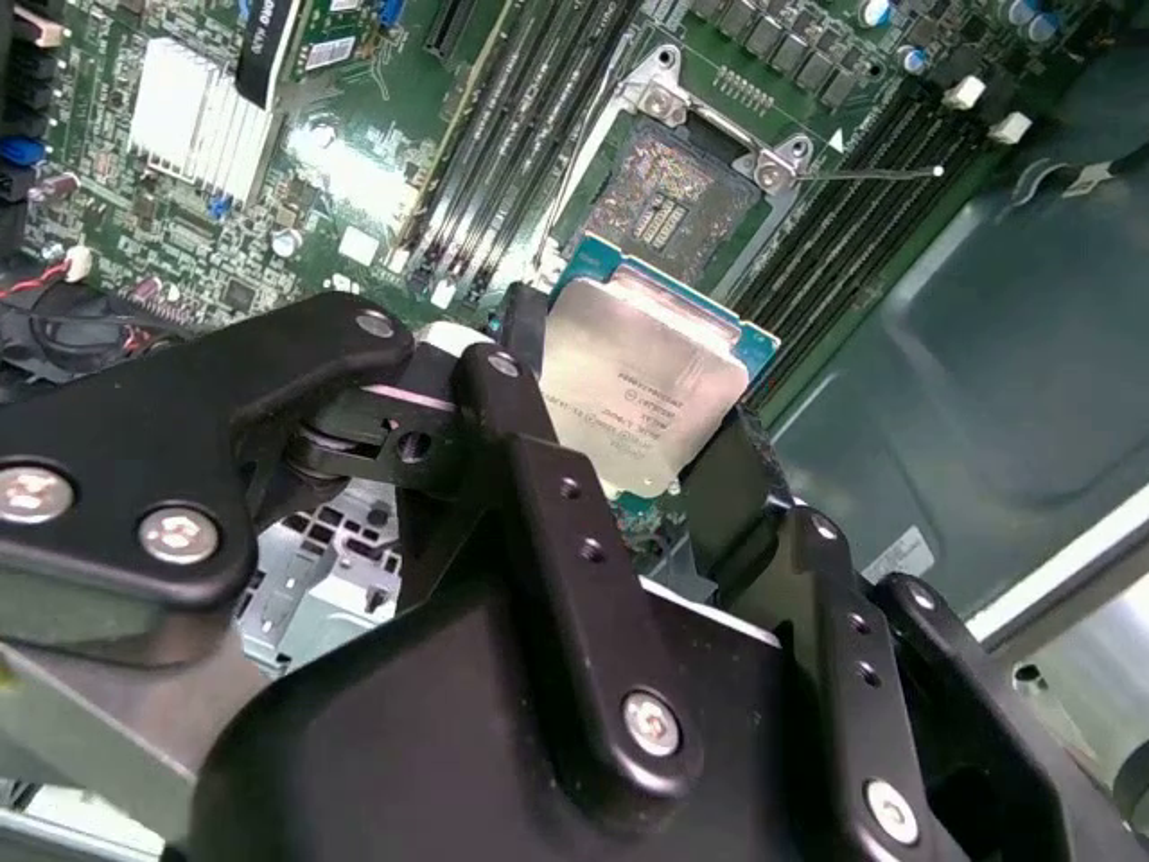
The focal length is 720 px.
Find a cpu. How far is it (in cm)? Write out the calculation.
Pixel: (649, 379)
Edges: (544, 324), (718, 425)
Apparent size = sqrt((718 - 544)**2 + (425 - 324)**2) = 201 px
Actual size ~ 4.2 cm
Distance = focal length * actual size / apparent size = 720 * 4.2 / 201 = 15.0 cm
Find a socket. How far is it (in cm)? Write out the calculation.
Pixel: (674, 191)
Edges: (612, 171), (732, 239)
Apparent size = sqrt((732 - 612)**2 + (239 - 171)**2) = 138 px
Actual size ~ 5.1 cm
Distance = focal length * actual size / apparent size = 720 * 5.1 / 138 = 26.6 cm
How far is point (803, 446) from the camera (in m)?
0.283
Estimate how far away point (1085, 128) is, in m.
0.219
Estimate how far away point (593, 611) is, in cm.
6.9
